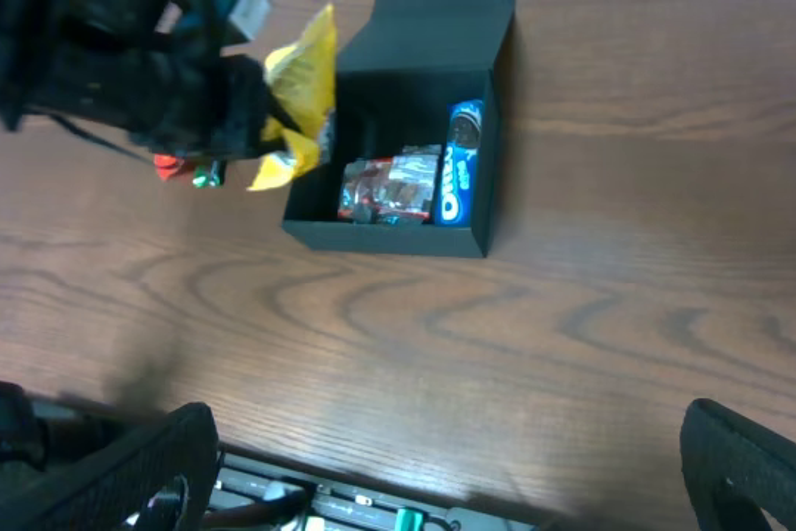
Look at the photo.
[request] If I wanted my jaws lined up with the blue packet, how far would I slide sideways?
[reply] right by 1.3cm
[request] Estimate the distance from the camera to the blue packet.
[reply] 49.0cm
